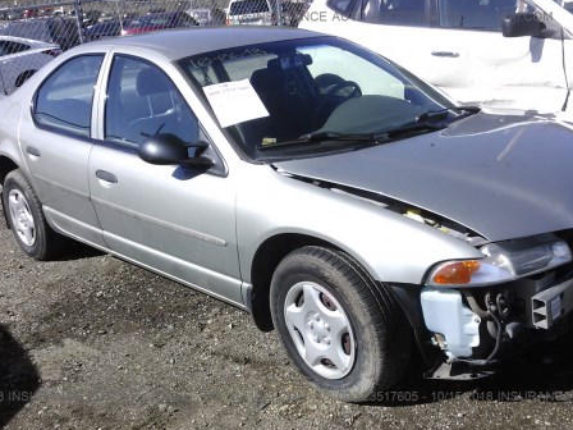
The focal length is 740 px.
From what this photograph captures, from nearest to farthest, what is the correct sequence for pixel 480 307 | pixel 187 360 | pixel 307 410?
pixel 480 307, pixel 307 410, pixel 187 360

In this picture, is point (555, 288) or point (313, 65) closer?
point (555, 288)

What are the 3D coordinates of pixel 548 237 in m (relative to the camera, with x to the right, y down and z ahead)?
(1.05, 0.09, 2.92)

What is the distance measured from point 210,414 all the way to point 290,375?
465mm

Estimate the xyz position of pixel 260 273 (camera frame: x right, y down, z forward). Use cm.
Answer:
(-13, 28, 363)

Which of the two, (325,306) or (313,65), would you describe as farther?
(313,65)

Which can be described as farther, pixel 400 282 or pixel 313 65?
pixel 313 65

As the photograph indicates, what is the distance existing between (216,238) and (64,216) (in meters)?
1.78

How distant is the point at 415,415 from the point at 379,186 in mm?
1037

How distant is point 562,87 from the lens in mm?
5675

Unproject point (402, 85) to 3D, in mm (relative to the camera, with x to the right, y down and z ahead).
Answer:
(690, -773, 4415)

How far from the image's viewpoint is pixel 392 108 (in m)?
4.11

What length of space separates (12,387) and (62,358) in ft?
1.07

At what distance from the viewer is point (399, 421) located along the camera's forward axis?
3230mm

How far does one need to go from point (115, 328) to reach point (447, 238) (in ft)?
7.92

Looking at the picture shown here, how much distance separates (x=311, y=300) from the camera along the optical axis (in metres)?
3.32

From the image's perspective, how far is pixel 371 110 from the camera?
4014 millimetres

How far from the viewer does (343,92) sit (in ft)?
13.8

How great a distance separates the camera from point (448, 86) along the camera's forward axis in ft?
20.8

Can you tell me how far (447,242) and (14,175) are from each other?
12.4 feet

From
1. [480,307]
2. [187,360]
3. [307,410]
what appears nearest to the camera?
[480,307]

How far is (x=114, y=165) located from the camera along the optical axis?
4.29 metres

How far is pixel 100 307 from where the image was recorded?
4.84 meters
